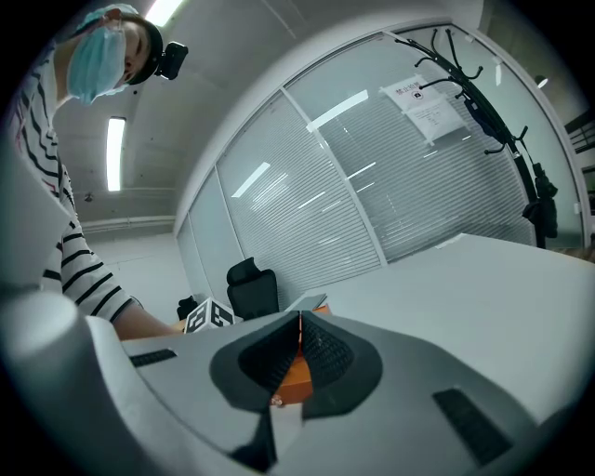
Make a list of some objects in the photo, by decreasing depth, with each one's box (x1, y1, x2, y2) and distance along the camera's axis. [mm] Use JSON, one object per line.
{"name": "black office chair", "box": [177, 296, 199, 321], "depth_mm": 2275}
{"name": "black office chair", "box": [227, 258, 279, 320], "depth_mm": 1053}

